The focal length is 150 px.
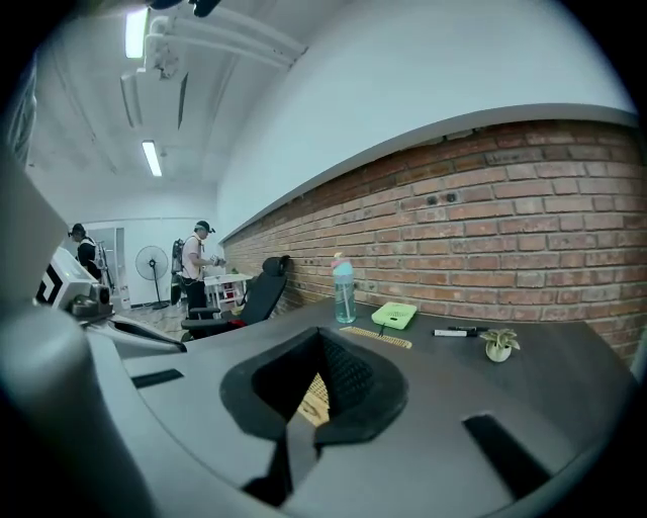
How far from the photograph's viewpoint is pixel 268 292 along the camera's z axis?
3.469ft

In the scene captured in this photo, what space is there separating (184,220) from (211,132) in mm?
2391

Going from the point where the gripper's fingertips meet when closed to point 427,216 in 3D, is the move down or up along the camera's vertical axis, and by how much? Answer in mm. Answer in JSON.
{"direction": "up", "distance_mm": 202}

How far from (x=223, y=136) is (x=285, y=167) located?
232.5 cm

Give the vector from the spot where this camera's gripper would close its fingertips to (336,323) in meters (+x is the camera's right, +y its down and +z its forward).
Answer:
(0.061, 0.220, 0.468)

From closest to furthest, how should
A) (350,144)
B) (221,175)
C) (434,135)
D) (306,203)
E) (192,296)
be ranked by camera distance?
(434,135)
(350,144)
(306,203)
(192,296)
(221,175)

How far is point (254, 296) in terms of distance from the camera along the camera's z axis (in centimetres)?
118.7

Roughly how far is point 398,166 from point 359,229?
0.344 metres

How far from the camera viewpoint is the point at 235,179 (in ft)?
6.578

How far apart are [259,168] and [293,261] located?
37.89 inches

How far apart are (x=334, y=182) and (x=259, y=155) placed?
1.007m

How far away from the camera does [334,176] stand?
0.761m

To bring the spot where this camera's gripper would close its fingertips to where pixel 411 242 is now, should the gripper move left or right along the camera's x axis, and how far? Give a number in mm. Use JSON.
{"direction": "right", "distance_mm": 371}

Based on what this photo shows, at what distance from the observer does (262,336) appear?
19.58 inches

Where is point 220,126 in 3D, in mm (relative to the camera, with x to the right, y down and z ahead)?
(-1651, -2074, 1776)

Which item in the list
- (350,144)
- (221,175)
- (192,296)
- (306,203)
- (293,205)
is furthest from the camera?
(221,175)

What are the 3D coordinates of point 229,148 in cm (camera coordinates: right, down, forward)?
(-179.6, -206.6, 235.2)

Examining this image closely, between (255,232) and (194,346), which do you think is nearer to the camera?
(194,346)

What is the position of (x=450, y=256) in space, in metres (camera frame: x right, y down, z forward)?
(0.470, 0.007, 0.467)

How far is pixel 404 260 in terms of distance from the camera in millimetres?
596

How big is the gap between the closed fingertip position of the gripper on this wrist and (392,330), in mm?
487

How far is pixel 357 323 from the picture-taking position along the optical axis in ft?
1.827

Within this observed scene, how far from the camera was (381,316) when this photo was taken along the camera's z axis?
526mm

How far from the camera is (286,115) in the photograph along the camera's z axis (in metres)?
0.925

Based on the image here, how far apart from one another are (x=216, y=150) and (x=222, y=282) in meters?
2.649

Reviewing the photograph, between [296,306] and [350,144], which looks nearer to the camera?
[350,144]
